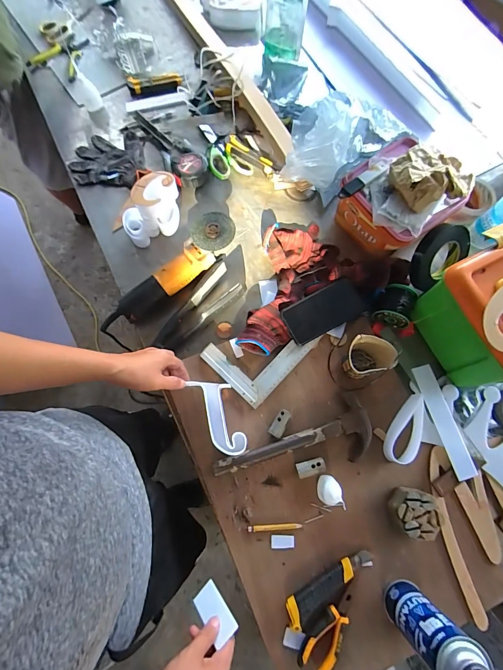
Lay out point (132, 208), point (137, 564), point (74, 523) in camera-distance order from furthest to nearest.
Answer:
point (132, 208)
point (137, 564)
point (74, 523)

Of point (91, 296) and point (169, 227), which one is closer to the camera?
point (169, 227)

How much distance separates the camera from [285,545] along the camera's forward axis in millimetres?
552

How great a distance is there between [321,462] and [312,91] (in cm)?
87.1

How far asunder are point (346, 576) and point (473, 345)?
0.437 m

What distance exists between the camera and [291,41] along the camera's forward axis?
838 millimetres

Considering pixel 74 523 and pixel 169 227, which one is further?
pixel 169 227

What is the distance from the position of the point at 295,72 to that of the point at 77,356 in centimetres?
88.5

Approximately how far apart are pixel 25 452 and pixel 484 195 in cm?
94.7

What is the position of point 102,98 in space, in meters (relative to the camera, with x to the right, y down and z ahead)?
(-0.381, -0.605, 0.826)

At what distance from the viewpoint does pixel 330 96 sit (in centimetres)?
54.8

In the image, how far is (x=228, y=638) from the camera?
45.2 centimetres

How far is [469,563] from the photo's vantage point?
54.6cm

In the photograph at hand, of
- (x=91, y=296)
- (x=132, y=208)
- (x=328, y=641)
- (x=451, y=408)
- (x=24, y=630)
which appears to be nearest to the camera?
(x=24, y=630)

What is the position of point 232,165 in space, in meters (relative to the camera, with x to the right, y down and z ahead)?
(-0.047, -0.414, 0.787)

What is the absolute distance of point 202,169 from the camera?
2.418 feet

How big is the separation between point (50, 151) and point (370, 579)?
1.434 m

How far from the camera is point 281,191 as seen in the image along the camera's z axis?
771 mm

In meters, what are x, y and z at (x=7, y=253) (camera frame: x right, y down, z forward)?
(-0.961, -0.323, 1.273)

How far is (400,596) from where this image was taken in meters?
0.503

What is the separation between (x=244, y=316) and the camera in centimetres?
69.3

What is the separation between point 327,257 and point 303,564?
1.936 feet

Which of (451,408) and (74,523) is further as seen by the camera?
(451,408)
